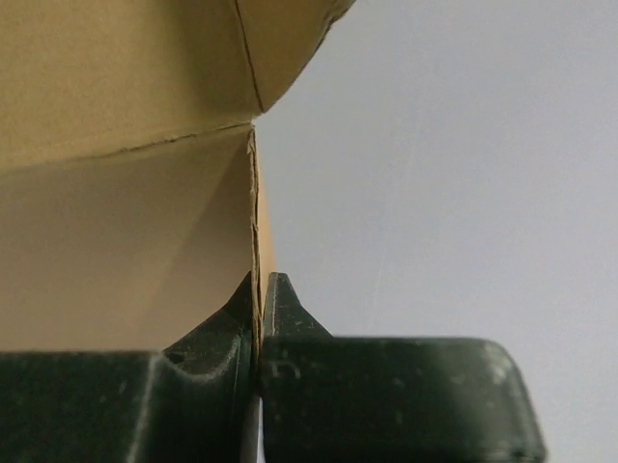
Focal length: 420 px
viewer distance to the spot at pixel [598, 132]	0.435 m
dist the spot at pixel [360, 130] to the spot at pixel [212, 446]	0.510 m
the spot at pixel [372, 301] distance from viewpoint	0.508 m
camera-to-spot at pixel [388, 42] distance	0.528 m
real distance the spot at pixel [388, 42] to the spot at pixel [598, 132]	0.253 m
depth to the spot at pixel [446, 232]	0.478 m
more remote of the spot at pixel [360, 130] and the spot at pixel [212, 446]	the spot at pixel [360, 130]
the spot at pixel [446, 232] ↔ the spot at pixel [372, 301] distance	0.117 m
